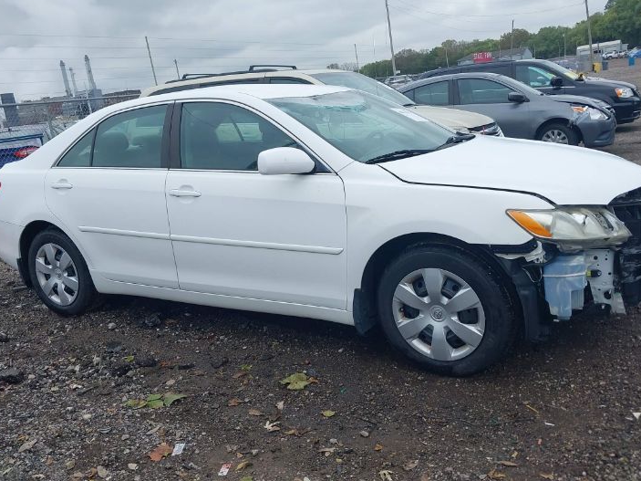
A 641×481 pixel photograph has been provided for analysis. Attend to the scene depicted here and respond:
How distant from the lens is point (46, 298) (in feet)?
18.4

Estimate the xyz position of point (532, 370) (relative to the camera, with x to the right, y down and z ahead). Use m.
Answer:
(1.21, 0.74, 3.83)

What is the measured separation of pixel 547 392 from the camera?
11.7ft

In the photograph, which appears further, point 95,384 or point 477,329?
point 95,384

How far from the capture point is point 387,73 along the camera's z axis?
174 feet

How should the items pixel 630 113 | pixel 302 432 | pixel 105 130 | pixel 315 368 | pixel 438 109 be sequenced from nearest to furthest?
pixel 302 432 → pixel 315 368 → pixel 105 130 → pixel 438 109 → pixel 630 113

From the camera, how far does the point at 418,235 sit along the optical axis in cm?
377

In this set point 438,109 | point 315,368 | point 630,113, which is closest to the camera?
point 315,368

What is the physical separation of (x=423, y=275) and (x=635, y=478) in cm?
144

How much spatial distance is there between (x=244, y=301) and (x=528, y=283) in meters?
1.88

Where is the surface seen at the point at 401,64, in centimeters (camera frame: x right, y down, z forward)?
(652, -1414, 5357)

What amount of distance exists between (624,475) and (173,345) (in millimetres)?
3096

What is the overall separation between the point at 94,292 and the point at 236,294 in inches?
62.6

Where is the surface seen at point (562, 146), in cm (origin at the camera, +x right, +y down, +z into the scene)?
(167, -65, 460)

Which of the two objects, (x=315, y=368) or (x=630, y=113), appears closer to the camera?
(x=315, y=368)

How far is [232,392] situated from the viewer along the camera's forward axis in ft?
13.2

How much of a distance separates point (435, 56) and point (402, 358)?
56.7 meters

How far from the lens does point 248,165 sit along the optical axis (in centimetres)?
440

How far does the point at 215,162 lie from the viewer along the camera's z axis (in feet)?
14.9

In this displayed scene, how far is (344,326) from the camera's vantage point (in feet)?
15.8

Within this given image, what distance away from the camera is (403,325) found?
12.7 ft

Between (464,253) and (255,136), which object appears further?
(255,136)

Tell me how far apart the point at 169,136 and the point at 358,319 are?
195 cm
